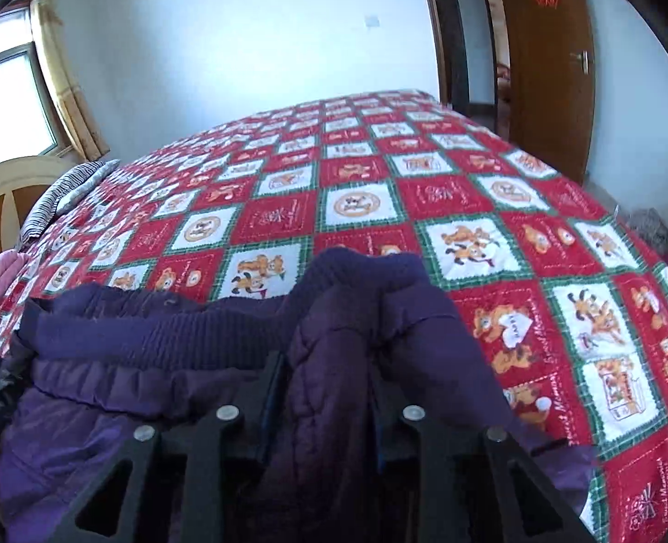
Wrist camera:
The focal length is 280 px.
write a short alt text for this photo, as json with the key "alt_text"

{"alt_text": "two black grippers holding a dark purple quilted garment in front of a bed with a red, white and green patterned cover"}

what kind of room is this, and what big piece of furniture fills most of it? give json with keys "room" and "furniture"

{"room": "bedroom", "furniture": "bed"}

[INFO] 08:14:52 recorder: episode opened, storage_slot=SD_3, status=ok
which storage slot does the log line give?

the log line gives the storage slot as SD_3.

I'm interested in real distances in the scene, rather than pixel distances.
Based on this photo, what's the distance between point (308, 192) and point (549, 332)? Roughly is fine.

312mm

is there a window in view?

yes, there's a window at the left edge of the photo.

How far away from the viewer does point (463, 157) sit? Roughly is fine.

380mm

